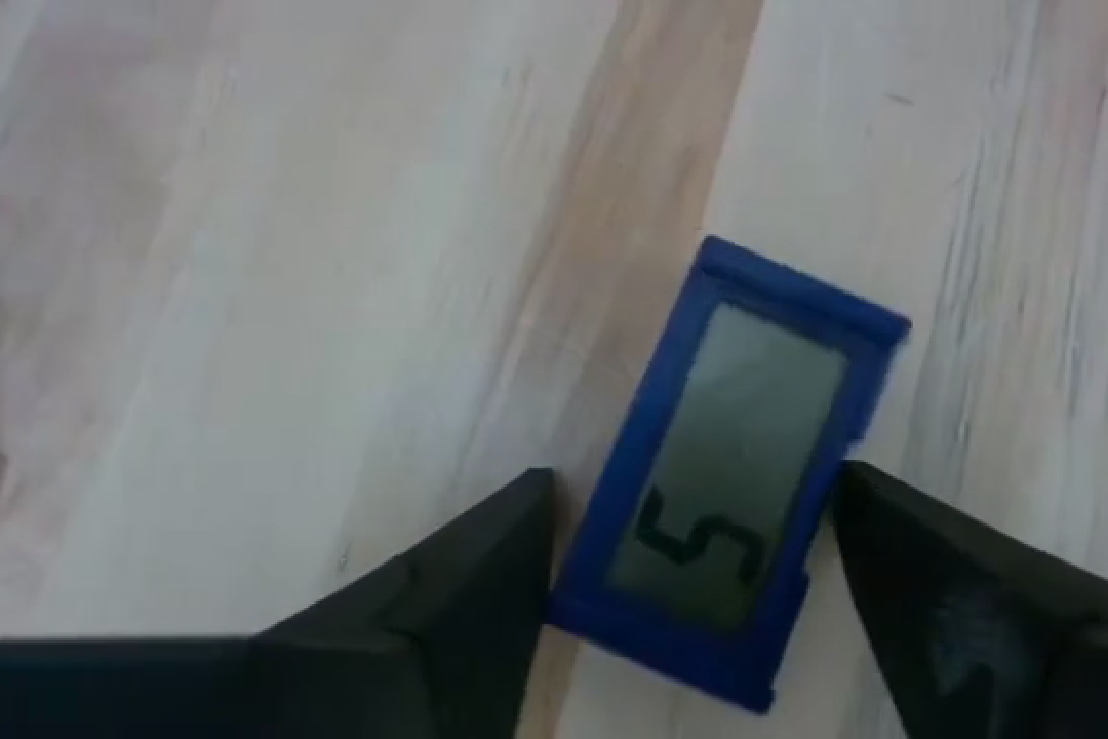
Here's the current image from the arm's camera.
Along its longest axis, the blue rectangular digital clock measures 5.8 centimetres.
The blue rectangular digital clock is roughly 3.0 centimetres across.
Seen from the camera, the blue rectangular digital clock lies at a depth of 9.1 centimetres.
